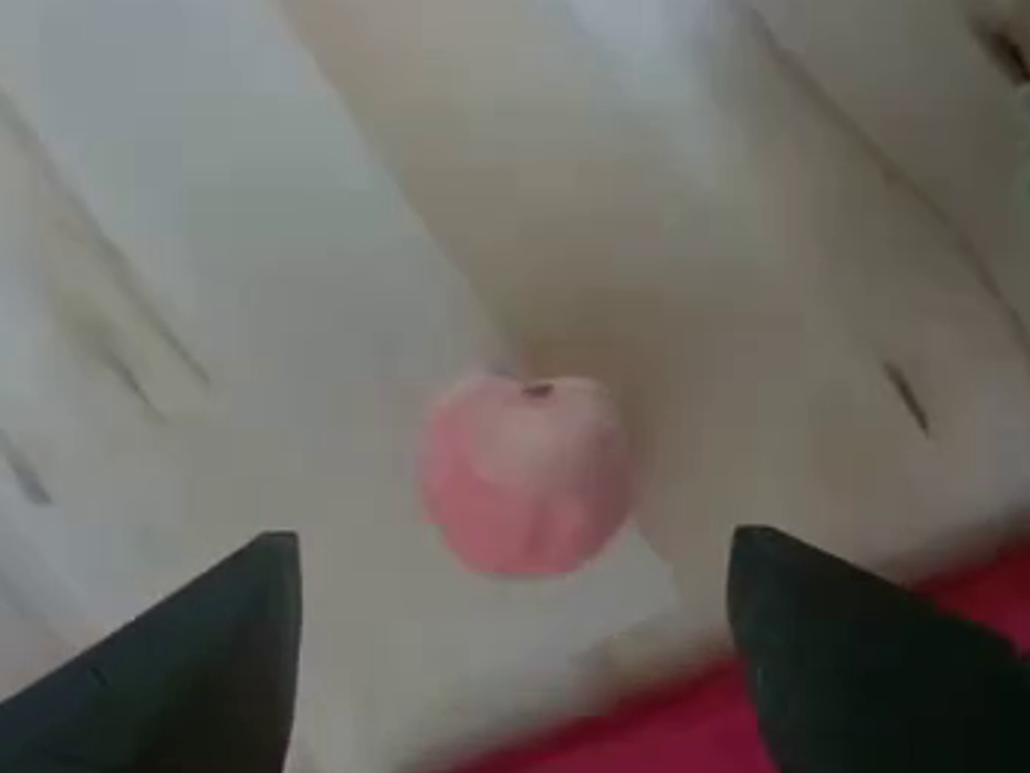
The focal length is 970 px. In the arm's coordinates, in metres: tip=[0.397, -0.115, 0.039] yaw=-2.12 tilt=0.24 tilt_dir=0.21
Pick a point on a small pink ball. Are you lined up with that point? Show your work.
Small pink ball: pixel (525, 450)
Where the gripper would land: (531, 508)
Gap right in the picture ≈ -0.001 m
Gap up in the picture ≈ 0.008 m
Picture right, in the arm's axes = (cos(yaw), sin(yaw)) = (cos(-2.12), sin(-2.12)) = (-0.522, -0.853)
Picture up, in the arm's axes = (-sin(yaw), cos(yaw)) = (0.853, -0.522)
Move = gap right * picture right + gap up * picture up = -0.001 * (-0.522, -0.853) + 0.008 * (0.853, -0.522) = (0.007, -0.003) m
New position = tip + move = (0.397, -0.115) + (0.007, -0.003) = (0.404, -0.118) m
Length of the move = sqrt(0.007^2 + (-0.003)^2) = 0.008 m
Lined up (within 0.02 m)? 0.008 < 0.02, so yes
